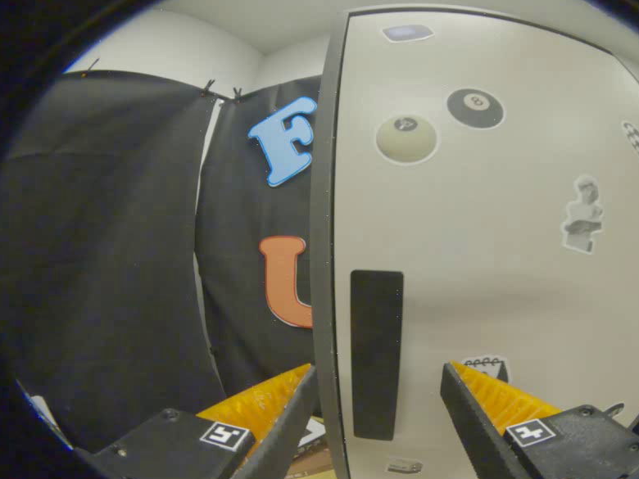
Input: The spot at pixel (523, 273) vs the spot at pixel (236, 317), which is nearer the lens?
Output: the spot at pixel (523, 273)
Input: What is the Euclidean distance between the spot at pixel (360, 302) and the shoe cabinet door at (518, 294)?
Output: around 12.0cm
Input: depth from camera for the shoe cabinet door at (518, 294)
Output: around 14.2cm
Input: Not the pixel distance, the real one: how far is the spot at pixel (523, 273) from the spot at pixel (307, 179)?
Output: around 86.9cm
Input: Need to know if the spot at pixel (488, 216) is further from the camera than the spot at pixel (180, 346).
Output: no
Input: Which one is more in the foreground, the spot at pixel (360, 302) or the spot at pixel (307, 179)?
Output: the spot at pixel (360, 302)
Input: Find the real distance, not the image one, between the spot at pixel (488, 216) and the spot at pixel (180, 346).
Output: around 114.0cm
